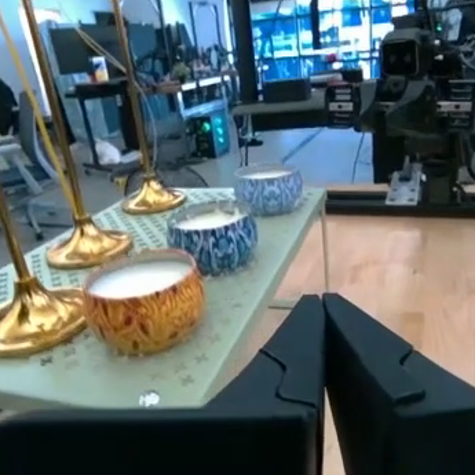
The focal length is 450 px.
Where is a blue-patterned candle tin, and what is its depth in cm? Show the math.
Position in the image: (211, 227)
Edge pixels: (168, 238), (256, 238)
Apparent size = 256 - 168 = 88 px
True size ~ 5.7 cm
Depth = focal length * true size / apparent size = 450 * 5.7 / 88 = 29.1 cm
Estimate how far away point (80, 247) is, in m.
0.334
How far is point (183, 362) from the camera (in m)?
0.214
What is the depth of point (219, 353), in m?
0.218
